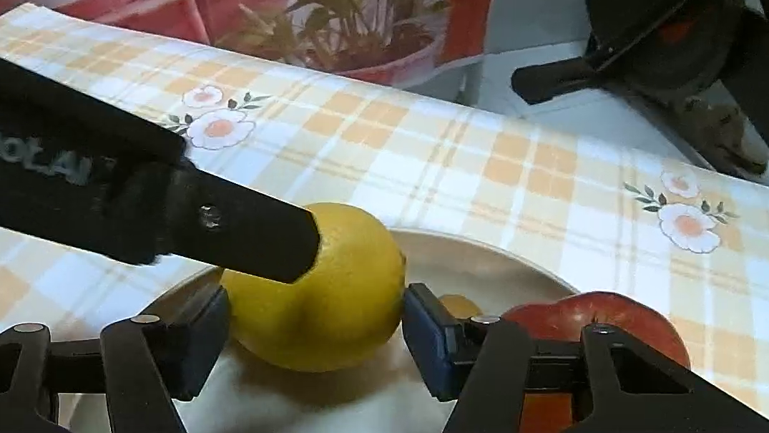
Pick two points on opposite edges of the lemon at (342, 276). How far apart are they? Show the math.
Real size ≈ 5.0 cm
Edge pixels: (251, 351), (392, 237)
Apparent size = sqrt((392 - 251)^2 + (351 - 237)^2) = 181 px
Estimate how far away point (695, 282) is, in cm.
20.1
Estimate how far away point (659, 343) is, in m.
0.109
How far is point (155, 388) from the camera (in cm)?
7.3
